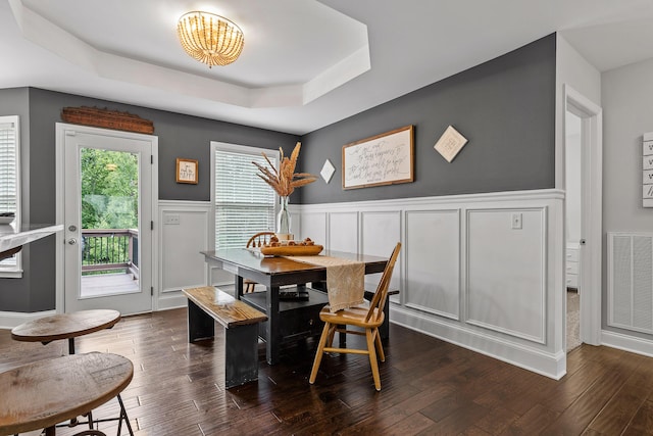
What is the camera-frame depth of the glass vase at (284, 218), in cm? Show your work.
Edge pixels: (283, 196), (283, 235)
True span parallel to the image plane ≈ 34.3 cm
Span in pixels = 235 - 196 = 39 px
Focal length ≈ 330 px
Distance from the camera = focal length · true span / span in pixels = 330 · 34.3 / 39 = 290.2 cm
